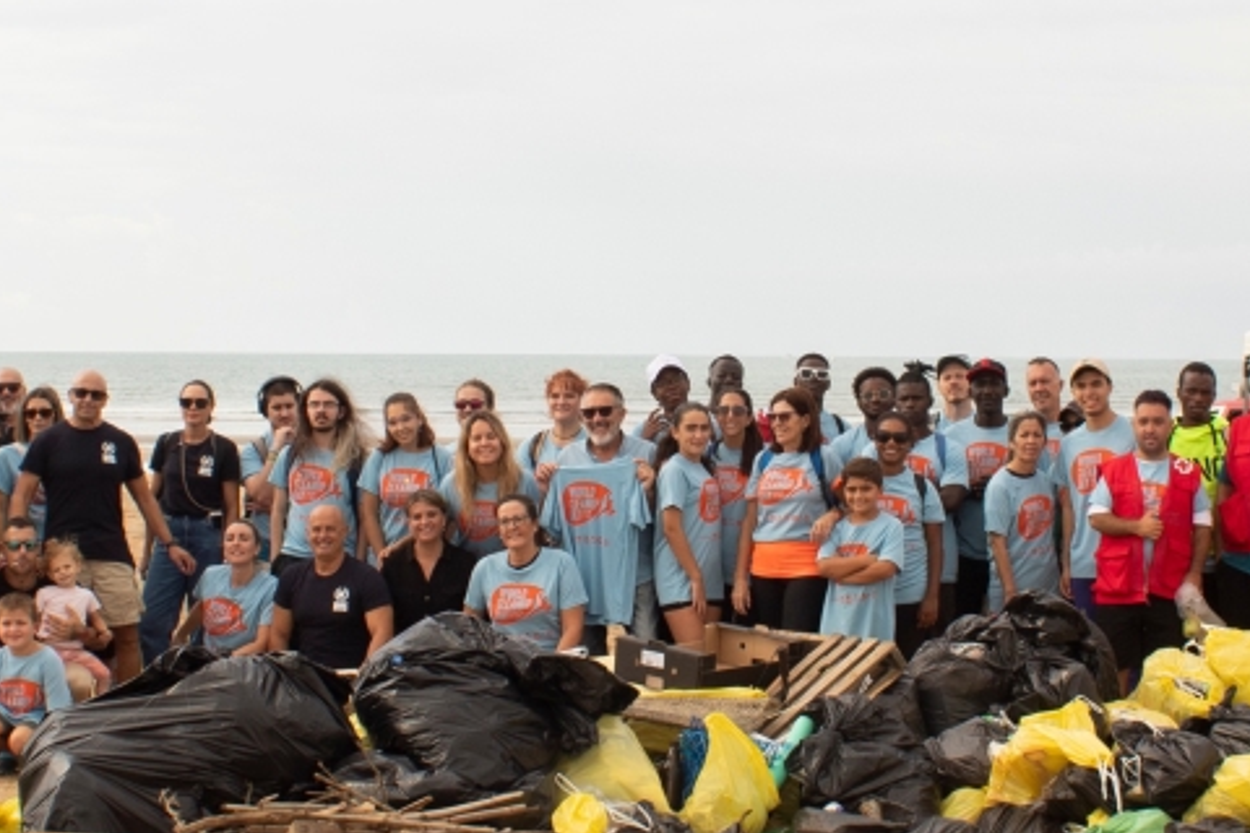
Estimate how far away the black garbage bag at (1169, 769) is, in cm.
661.7
